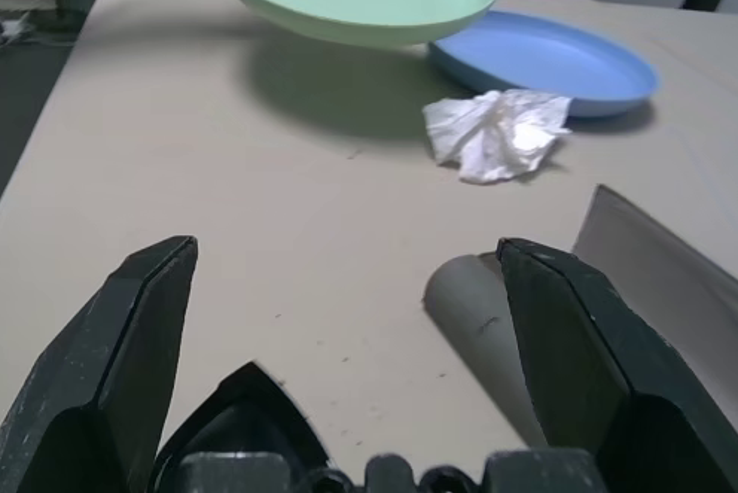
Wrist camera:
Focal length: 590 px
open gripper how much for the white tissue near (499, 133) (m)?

0.054 m

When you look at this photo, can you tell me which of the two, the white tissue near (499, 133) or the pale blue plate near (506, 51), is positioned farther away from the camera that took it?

the pale blue plate

